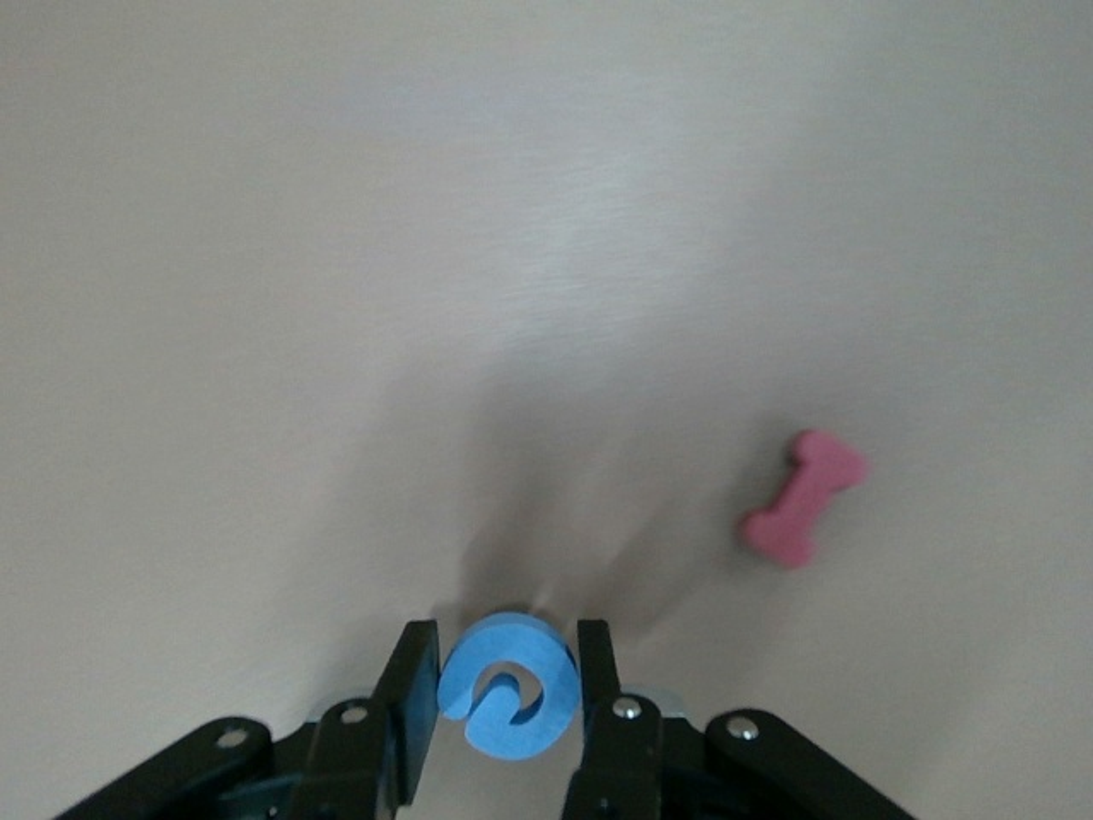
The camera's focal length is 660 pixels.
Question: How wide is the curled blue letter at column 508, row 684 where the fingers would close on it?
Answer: 3.1 cm

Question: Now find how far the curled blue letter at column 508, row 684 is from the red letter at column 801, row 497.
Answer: 8.0 cm

